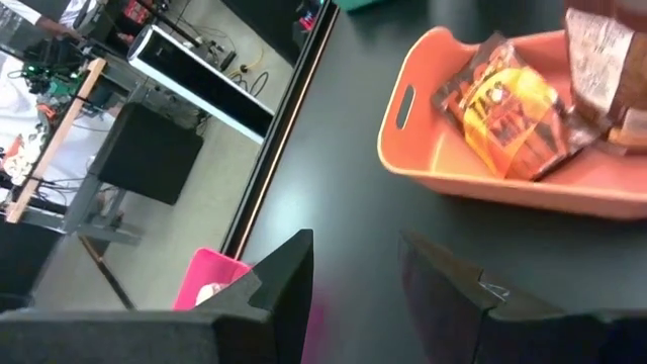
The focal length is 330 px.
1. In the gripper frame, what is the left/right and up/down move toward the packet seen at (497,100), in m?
Right 0.135 m and up 0.028 m.
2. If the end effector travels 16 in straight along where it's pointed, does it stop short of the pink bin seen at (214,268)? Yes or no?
No.
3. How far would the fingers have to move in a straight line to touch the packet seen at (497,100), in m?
Roughly 0.234 m.
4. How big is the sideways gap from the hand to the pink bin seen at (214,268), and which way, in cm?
Left 15.9 cm.
